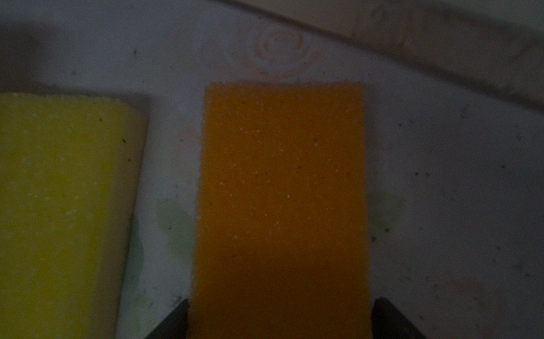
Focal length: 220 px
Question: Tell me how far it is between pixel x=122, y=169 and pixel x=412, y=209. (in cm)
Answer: approx. 13.6cm

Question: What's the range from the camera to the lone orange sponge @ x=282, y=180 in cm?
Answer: approx. 8.7cm

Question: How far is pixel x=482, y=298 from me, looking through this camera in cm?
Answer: approx. 9.1cm

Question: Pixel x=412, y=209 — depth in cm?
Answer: approx. 10.1cm

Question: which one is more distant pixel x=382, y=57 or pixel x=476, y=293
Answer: pixel x=382, y=57

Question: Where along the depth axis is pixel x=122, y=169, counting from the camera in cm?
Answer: approx. 10.5cm

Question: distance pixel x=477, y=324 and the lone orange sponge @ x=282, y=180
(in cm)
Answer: approx. 10.5cm

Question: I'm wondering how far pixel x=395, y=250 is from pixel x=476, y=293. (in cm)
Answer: approx. 3.8cm

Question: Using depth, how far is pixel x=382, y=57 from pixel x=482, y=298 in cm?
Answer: approx. 11.8cm

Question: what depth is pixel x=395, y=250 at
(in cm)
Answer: approx. 9.8cm

